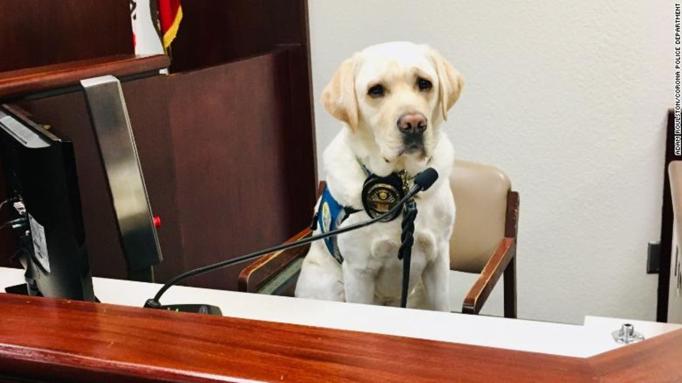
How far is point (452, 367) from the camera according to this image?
0.46 meters

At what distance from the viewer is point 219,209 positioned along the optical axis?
2.31m

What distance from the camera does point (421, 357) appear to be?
0.48 metres

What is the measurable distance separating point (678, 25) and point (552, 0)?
0.39m

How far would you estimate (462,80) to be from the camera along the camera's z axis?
5.18ft

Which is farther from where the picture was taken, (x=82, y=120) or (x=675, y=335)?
(x=82, y=120)

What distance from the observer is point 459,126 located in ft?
8.11

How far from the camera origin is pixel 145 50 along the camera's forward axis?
2725 millimetres

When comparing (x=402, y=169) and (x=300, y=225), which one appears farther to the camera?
(x=300, y=225)

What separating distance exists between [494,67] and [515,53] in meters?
0.08

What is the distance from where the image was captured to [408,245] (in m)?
1.28

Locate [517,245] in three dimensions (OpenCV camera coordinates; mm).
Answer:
(637, 195, 2486)

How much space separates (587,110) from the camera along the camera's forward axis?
2.29m

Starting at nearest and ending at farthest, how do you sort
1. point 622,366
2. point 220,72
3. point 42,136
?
1. point 622,366
2. point 42,136
3. point 220,72

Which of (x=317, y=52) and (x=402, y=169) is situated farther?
(x=317, y=52)

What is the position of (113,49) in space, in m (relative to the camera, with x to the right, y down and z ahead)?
(-0.63, -0.39, 1.90)

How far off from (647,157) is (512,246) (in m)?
0.87

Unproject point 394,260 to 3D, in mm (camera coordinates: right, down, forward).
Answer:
(118, 154, 1528)

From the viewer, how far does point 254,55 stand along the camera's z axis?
2594 mm

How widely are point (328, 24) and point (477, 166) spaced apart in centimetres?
100

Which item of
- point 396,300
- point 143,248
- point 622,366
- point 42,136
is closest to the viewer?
point 622,366

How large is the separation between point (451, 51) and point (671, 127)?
761 millimetres

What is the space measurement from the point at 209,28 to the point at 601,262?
1713mm
